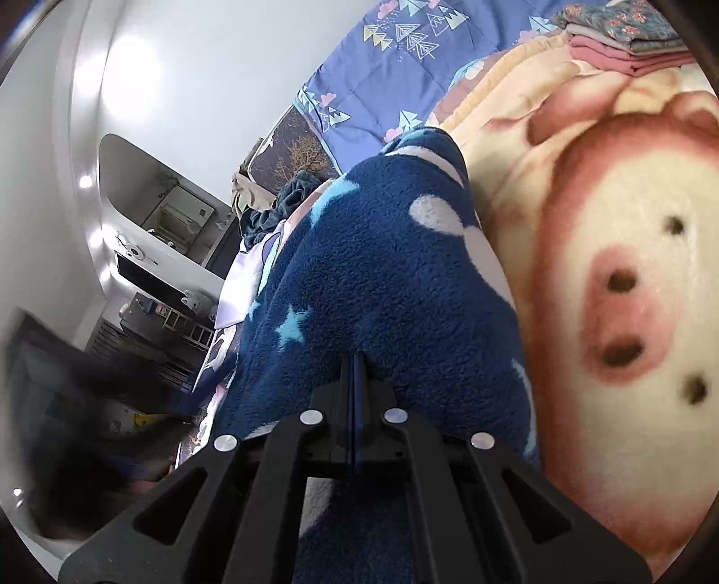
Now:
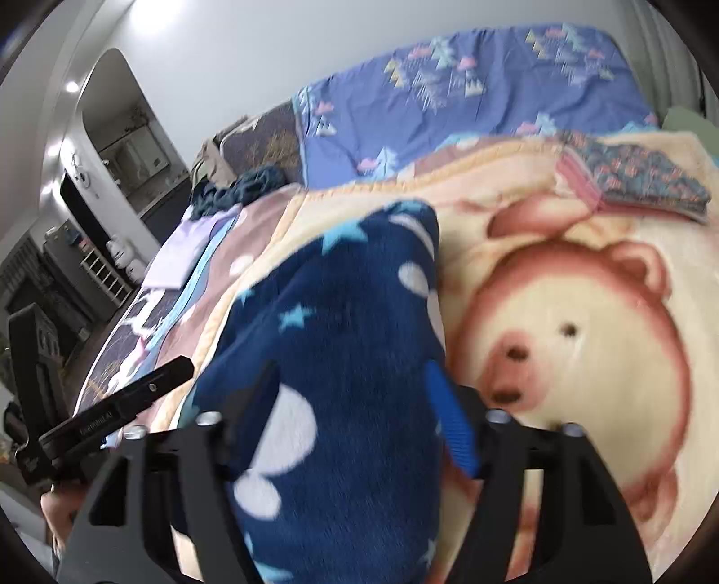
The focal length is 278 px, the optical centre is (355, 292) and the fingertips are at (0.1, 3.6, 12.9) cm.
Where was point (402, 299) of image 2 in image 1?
[423, 245]
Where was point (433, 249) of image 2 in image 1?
[458, 173]
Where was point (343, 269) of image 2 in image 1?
[335, 235]
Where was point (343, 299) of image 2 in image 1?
[339, 274]
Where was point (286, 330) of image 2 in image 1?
[286, 350]
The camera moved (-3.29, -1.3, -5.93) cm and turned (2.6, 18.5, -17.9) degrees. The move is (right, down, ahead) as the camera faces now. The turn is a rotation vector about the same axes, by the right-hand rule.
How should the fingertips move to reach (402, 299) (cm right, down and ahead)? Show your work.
Same point in image 1: (423, 245)
Lens distortion: small
With the camera's turn undone = (423, 245) rotated by (-2.6, -18.5, 17.9) degrees = (342, 268)
Parallax in x = 342 − 402 = -60 px
Pixels from centre = 342 − 355 = -13 px
Depth = (focal length × move right − pixels from centre × move ahead) / parallax = (278 × (-3.29) − (-13) × (-5.93)) / (-60) = (-914.62 − 77.09) / (-60) = -991.71 / (-60) = 16.5 cm
Right of the camera = (x − centre x) × depth / focal length = (402 − 355) × 16.5 / 278 = 2.8 cm
Down from the camera = (y − centre y) × depth / focal length = (299 − 292) × 16.5 / 278 = 0.4 cm
Offset = (right, down, depth) − fingertips = (2.8, 0.4, 16.5) − (0.1, 3.6, 12.9) = (2.7, -3.2, 3.6) cm
Between the fingers? no
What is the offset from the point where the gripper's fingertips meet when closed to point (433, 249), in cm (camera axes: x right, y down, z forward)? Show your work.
Same point in image 1: (458, 173)
Lens distortion: too large to triangulate
Depth ≈ 23.3 cm
Right of the camera ≈ 6.8 cm
Down from the camera ≈ -3.7 cm
Offset = (right, down, depth) − fingertips = (6.8, -3.7, 23.3) − (0.1, 3.6, 12.9) = (6.7, -7.3, 10.4) cm
Between the fingers? no
